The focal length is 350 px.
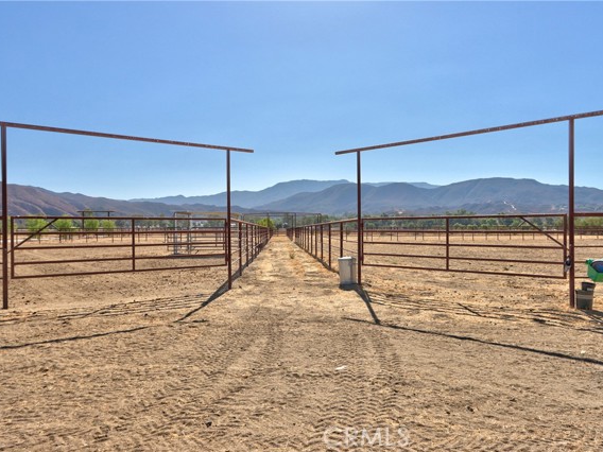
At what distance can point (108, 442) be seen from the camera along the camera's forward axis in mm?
2395

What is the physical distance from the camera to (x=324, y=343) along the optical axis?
4406mm

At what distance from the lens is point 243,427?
8.51 ft

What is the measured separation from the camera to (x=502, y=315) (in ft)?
18.9

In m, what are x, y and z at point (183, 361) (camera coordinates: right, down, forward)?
(-1.28, 1.47, 3.81)

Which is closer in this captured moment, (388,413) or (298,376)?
(388,413)

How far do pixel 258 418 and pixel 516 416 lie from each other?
1967 millimetres

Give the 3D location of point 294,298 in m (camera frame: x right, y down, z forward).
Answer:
(-0.14, 1.48, 7.17)

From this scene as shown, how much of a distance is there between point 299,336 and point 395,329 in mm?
1372

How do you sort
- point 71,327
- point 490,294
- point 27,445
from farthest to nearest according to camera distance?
point 490,294, point 71,327, point 27,445

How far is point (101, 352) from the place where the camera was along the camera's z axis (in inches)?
160

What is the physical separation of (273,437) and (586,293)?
6.17 metres

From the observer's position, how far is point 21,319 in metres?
5.52

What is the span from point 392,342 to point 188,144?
5510 mm

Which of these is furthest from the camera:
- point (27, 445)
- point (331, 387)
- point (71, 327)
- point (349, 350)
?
point (71, 327)

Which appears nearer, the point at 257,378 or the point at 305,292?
the point at 257,378

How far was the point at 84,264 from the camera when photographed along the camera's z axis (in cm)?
1293

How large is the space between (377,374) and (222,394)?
58.4 inches

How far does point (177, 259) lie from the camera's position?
15231 mm

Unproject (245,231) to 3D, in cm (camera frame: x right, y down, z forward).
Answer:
(-204, 23, 1289)

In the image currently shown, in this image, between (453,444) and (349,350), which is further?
(349,350)

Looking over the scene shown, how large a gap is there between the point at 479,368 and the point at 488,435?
1233 mm

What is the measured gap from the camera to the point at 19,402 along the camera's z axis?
2.93 meters
